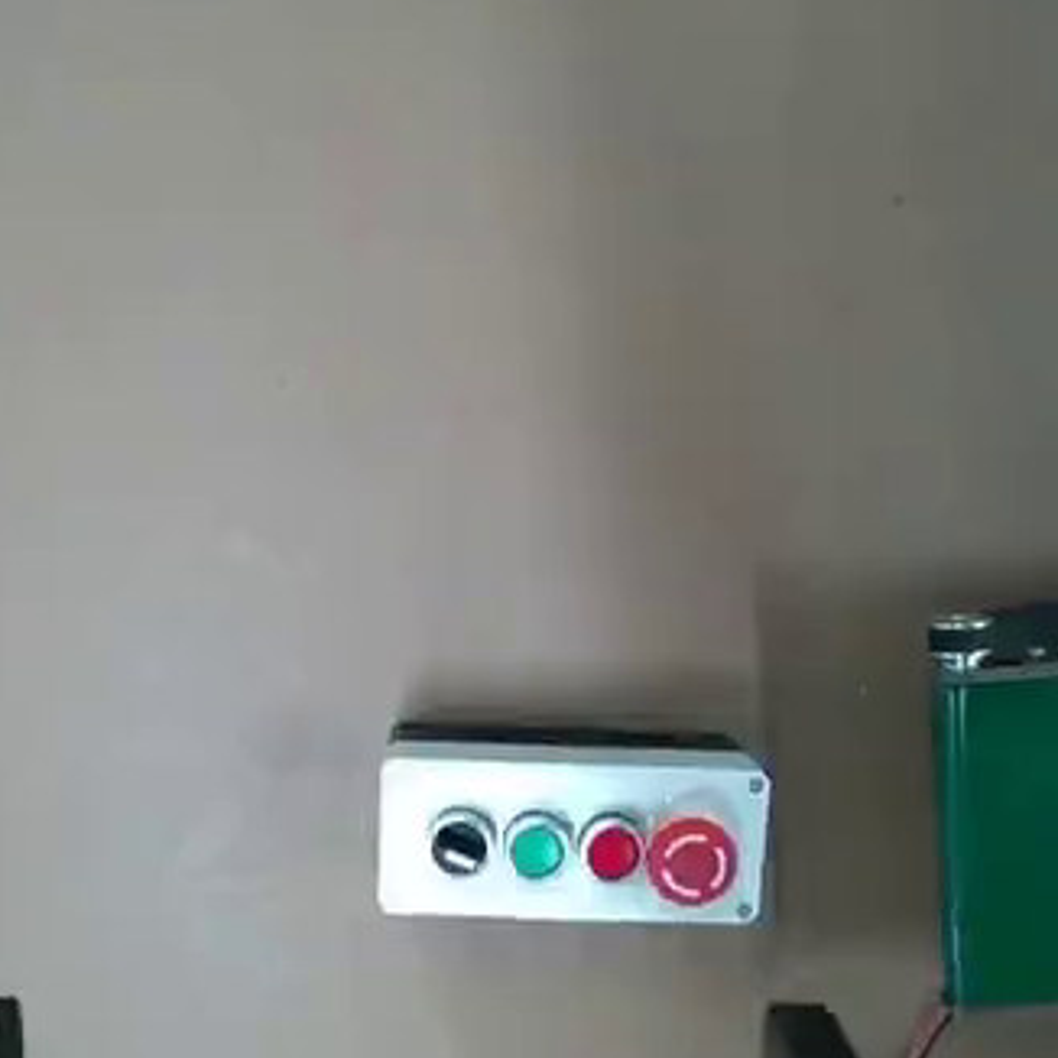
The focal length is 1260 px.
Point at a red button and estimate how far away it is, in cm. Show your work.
Location: (692, 864)
Endpoints: (647, 863), (735, 863)
Apparent size = 735 - 647 = 88 px
Actual size ≈ 3.7 cm
Distance from the camera = focal length × actual size / apparent size = 1260 × 3.7 / 88 = 53.0 cm
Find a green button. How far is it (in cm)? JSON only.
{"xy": [540, 848], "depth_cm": 54.3}
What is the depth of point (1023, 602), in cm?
60.9
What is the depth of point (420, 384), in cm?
59.0
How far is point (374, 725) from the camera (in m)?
0.613
